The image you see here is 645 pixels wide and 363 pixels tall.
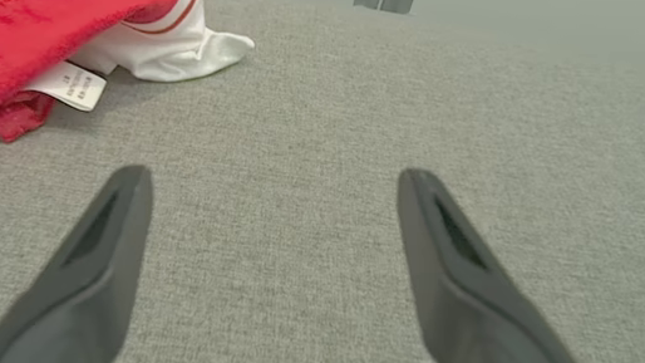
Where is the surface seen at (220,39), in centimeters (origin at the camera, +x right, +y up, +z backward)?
(-5.3, 7.4, -31.0)

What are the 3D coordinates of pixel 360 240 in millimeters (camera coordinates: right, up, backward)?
(15, -23, -245)

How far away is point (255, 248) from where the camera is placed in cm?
23.0

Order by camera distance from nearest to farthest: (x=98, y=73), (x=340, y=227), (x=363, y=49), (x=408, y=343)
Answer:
(x=408, y=343) < (x=340, y=227) < (x=98, y=73) < (x=363, y=49)

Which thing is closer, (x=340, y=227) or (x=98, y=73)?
(x=340, y=227)

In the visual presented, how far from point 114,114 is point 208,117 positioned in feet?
0.142

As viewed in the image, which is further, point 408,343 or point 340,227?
point 340,227

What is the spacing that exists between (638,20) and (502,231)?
0.689 metres

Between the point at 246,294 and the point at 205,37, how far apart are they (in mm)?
150

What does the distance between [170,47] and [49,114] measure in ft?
0.221

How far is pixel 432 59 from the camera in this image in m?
0.389

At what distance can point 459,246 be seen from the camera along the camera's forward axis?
92mm

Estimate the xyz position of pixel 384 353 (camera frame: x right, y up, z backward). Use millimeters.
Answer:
(20, -57, -210)

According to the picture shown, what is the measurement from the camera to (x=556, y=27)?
0.821 meters

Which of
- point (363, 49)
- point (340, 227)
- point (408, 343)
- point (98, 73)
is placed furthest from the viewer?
point (363, 49)

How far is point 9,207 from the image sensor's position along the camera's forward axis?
0.219m

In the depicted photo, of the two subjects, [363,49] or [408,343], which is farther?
[363,49]

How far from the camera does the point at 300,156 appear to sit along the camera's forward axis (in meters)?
0.277

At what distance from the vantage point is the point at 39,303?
2.87 inches

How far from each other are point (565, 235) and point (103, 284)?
0.774 feet

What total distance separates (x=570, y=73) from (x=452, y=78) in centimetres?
9.9

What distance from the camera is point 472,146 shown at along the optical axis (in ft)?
1.021

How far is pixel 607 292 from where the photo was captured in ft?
0.830
